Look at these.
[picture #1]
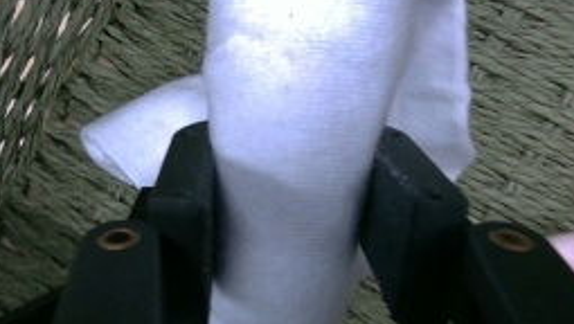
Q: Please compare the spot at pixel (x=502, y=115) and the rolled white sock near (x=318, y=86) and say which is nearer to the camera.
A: The rolled white sock near (x=318, y=86)
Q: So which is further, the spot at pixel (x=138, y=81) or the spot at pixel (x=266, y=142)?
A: The spot at pixel (x=138, y=81)
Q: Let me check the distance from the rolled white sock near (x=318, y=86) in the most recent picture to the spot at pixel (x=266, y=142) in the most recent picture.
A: Roughly 13mm
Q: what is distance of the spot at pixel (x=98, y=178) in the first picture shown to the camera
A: Roughly 162mm
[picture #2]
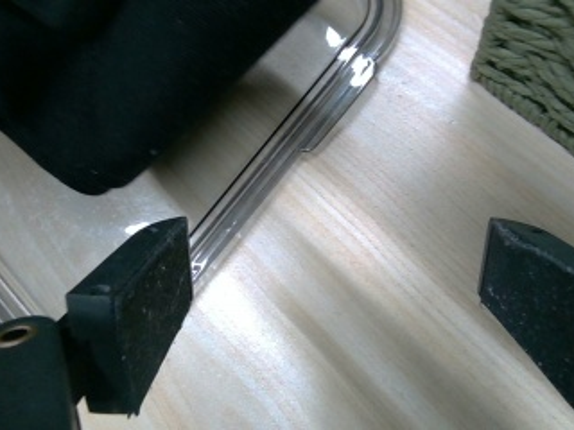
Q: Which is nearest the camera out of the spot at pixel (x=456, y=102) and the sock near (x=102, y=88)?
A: The sock near (x=102, y=88)
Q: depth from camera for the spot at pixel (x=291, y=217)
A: Roughly 141mm
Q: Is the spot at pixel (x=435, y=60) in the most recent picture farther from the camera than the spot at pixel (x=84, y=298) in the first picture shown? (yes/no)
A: Yes
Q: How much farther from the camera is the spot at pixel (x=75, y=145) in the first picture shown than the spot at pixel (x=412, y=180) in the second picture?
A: 28mm
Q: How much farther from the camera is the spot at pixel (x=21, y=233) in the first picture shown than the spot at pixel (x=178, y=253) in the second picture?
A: 84mm
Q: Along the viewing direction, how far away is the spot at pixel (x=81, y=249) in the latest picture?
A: Roughly 159mm
